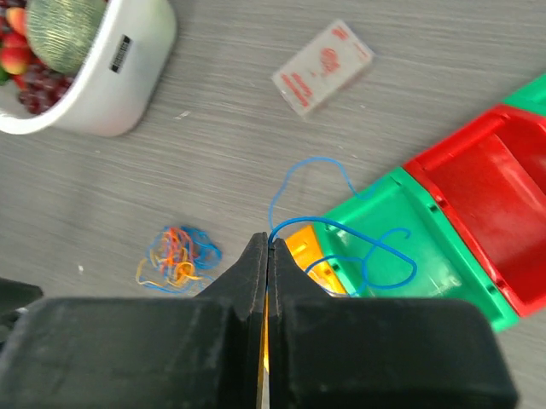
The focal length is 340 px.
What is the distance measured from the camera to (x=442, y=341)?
3.2 cm

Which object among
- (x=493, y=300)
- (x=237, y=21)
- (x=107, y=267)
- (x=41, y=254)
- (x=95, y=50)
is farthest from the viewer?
(x=41, y=254)

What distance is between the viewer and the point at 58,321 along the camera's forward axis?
0.03 meters

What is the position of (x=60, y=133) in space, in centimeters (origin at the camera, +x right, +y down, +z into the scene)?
(-35.6, -11.8, 55.2)

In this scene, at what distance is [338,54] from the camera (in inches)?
15.97

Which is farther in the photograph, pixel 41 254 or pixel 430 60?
pixel 41 254

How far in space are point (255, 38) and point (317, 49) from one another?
105mm

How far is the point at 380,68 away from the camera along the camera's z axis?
418 millimetres

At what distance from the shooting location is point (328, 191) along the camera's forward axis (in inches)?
16.81

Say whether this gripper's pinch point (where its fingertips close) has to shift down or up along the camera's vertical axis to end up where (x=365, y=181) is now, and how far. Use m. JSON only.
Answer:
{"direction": "up", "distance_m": 0.047}

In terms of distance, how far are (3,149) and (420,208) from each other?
2.236 ft

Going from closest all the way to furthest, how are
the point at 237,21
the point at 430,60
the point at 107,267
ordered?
1. the point at 430,60
2. the point at 237,21
3. the point at 107,267

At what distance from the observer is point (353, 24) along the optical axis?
0.43 m

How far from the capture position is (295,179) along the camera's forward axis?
1.442ft

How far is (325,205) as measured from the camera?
427 mm

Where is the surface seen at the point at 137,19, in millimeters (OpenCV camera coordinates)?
(-167, -227, 404)

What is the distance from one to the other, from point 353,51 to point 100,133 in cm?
36.4

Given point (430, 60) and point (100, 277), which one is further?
point (100, 277)

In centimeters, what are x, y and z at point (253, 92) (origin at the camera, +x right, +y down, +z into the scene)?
(-2.8, -15.5, 46.2)

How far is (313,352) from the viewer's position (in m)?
0.03

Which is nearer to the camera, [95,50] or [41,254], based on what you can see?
[95,50]

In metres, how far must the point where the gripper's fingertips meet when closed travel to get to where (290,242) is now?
0.25

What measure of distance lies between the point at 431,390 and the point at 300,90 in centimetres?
41.8

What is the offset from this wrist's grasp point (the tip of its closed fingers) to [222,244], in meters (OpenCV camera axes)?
(-0.069, 0.037, 0.313)

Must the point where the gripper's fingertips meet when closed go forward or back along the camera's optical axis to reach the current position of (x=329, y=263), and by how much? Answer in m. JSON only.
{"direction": "forward", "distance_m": 0.193}

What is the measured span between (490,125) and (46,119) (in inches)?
18.85

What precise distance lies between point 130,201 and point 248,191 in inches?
7.56
